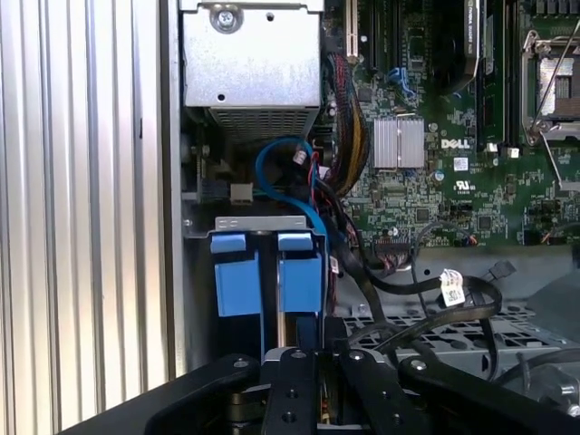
The camera sees the grey metal cage seen at (x=263, y=223) at a depth of 17.4 centimeters.
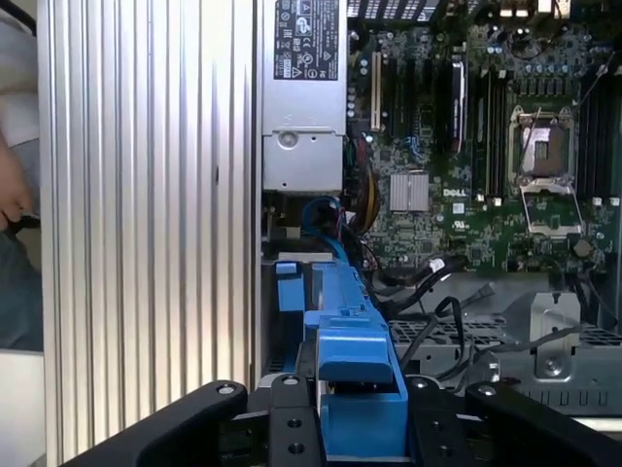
The camera sees the blue carrier seen at (x=355, y=361) at a depth of 10.8 centimeters.
